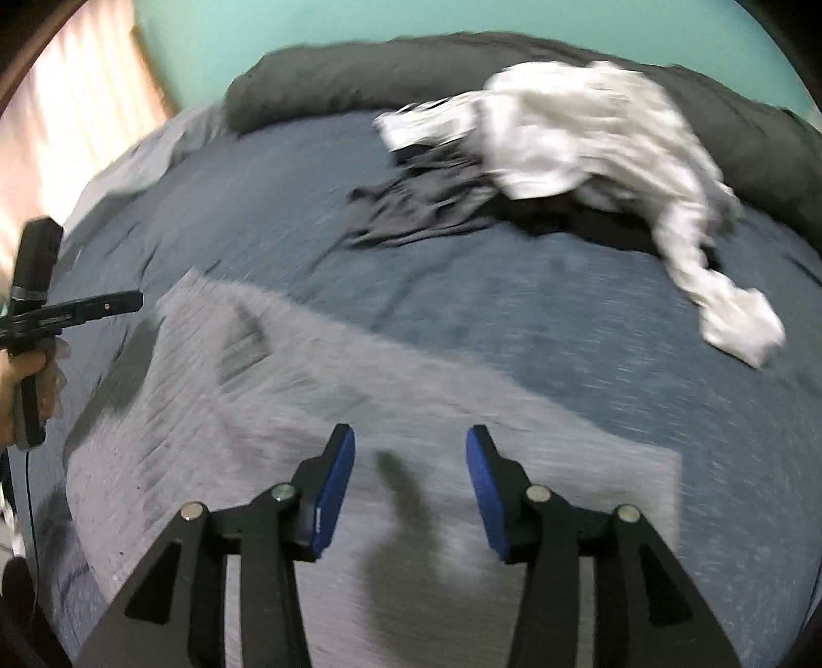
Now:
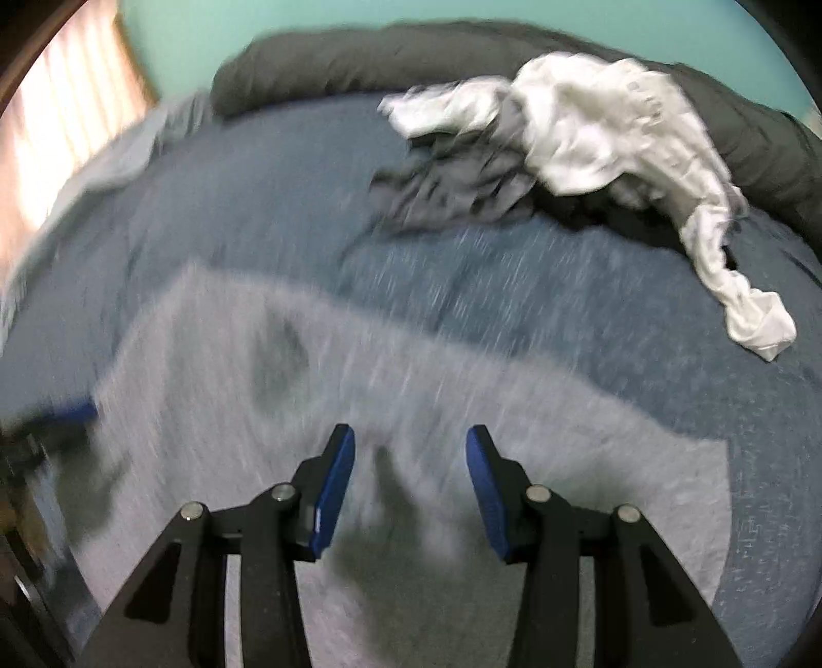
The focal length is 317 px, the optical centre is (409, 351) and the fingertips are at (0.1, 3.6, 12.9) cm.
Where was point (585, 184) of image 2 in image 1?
[545, 188]
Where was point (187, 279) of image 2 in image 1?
[186, 285]
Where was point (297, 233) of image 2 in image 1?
[281, 245]
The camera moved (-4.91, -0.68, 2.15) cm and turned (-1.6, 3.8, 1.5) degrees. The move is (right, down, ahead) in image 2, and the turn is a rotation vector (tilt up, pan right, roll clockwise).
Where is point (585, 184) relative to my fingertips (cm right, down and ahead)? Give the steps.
Match in image 1: (545, 188)
Lens distortion: too large to triangulate
Depth ≈ 21.6 cm
Right of the camera ≈ 15.3 cm
Down from the camera ≈ -14.6 cm
From the fingertips = (right, down, depth) − fingertips = (15.3, -14.6, 21.6) − (0.1, 3.6, 12.9) = (15.2, -18.2, 8.7) cm
Would the fingertips close on that exact spot? no
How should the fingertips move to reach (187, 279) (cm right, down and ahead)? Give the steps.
Match in image 1: (186, 285)
Lens distortion: too large to triangulate
Depth ≈ 20.3 cm
Right of the camera ≈ -17.9 cm
Down from the camera ≈ -5.8 cm
From the fingertips = (right, down, depth) − fingertips = (-17.9, -5.8, 20.3) − (0.1, 3.6, 12.9) = (-18.0, -9.4, 7.4) cm
Would the fingertips close on that exact spot? no
